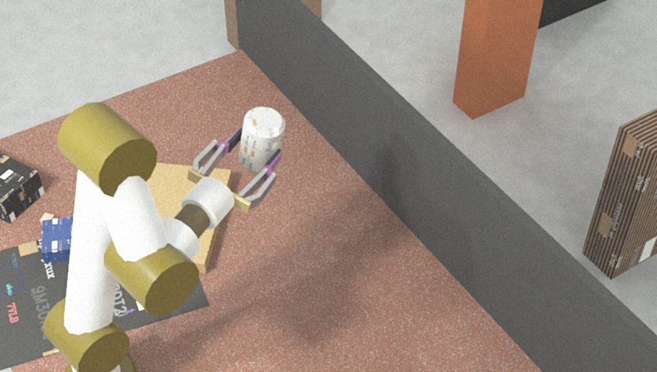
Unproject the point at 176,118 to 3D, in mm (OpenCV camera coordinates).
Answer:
(-333, -148, 2064)

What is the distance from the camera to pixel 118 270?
4.328 feet

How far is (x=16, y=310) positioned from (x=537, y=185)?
6.504 feet

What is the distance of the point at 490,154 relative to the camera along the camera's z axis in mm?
3308

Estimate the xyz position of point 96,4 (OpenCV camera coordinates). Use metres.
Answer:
(-0.968, -0.758, 3.935)

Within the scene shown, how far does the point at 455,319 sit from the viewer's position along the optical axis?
168.7 centimetres

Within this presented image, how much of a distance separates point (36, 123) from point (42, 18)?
65.6 cm

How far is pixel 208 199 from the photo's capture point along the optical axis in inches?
55.02

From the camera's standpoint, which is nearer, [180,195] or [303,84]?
[180,195]

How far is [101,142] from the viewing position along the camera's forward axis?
1238 mm

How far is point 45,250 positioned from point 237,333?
1.317ft

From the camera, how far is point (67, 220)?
5.926 feet

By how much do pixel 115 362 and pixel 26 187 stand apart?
52.1 cm

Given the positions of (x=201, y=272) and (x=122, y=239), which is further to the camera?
(x=201, y=272)

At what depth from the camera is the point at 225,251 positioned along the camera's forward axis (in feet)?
5.896

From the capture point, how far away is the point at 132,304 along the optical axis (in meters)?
1.705

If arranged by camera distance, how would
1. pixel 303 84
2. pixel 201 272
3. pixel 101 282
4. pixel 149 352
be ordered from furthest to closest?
1. pixel 303 84
2. pixel 201 272
3. pixel 149 352
4. pixel 101 282
